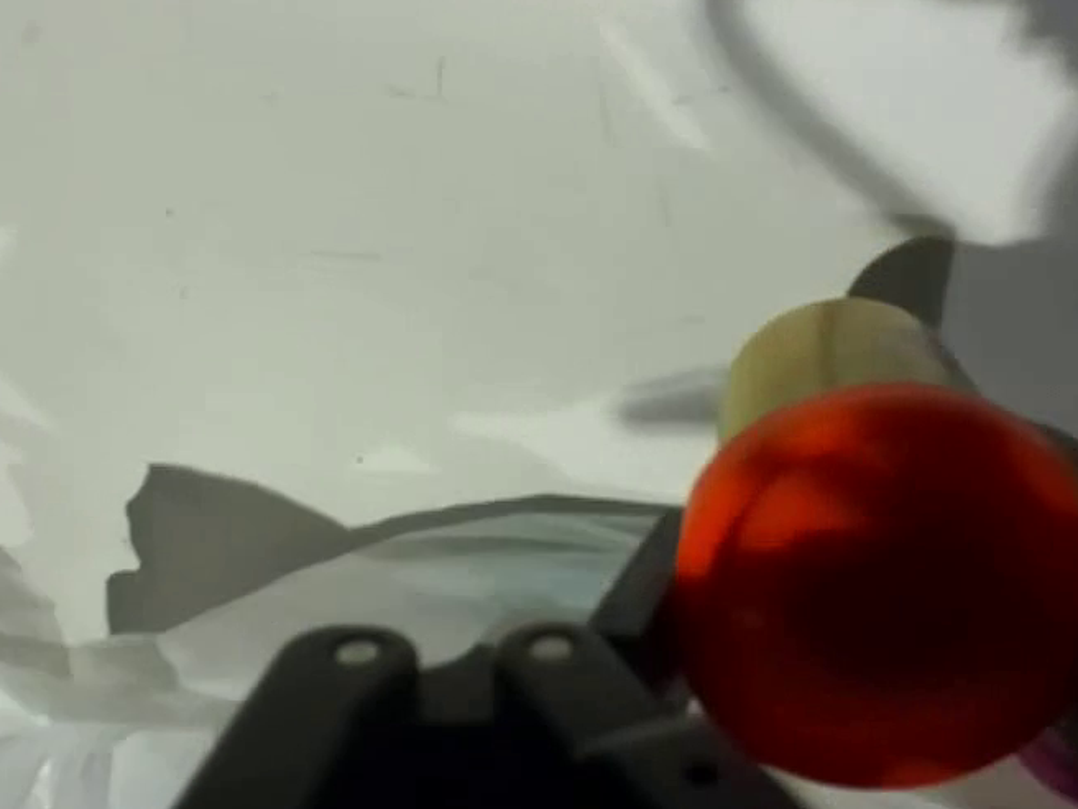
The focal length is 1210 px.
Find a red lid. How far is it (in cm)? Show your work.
Pixel: (884, 609)
Edges: (822, 394), (949, 777)
Size in pixels = sqrt((949 - 822)**2 + (777 - 394)**2) = 404 px
Physical size ~ 4.8 cm
Depth = focal length * physical size / size in pixels = 1210 * 4.8 / 404 = 14.4 cm
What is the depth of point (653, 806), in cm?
9.1
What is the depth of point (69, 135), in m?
0.261
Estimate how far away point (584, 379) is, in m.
0.260
